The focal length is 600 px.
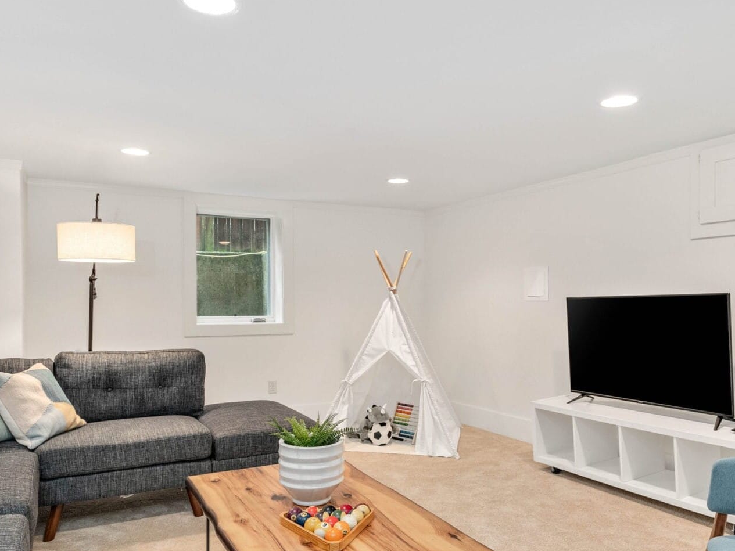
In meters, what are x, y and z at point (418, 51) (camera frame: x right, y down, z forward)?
(0.19, -0.83, 2.26)

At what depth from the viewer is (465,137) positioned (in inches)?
134

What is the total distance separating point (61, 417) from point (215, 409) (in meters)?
0.94

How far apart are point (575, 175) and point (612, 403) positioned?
1671 mm

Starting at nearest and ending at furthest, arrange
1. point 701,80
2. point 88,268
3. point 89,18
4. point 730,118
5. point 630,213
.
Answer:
point 89,18 < point 701,80 < point 730,118 < point 630,213 < point 88,268

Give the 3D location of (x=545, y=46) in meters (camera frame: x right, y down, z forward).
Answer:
(0.66, -0.84, 2.21)

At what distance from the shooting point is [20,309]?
4080 mm

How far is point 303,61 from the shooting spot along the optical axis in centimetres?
237

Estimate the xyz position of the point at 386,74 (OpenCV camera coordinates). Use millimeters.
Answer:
(79, -822, 2489)

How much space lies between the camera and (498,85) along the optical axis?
260 cm

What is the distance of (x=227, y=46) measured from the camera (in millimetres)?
2234

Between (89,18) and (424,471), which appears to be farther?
(424,471)

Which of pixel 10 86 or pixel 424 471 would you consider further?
pixel 424 471

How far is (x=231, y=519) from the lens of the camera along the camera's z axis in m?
2.07

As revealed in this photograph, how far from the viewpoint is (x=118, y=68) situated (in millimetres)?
2441

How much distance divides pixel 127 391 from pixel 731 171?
12.4 feet

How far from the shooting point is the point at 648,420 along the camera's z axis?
11.0 ft

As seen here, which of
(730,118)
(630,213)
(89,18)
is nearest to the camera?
(89,18)

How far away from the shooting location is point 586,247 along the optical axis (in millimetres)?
4313

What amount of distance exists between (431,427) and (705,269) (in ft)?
7.11

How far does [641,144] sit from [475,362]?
2.51 metres

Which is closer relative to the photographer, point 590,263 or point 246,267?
point 590,263

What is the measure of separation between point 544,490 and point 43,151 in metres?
3.71
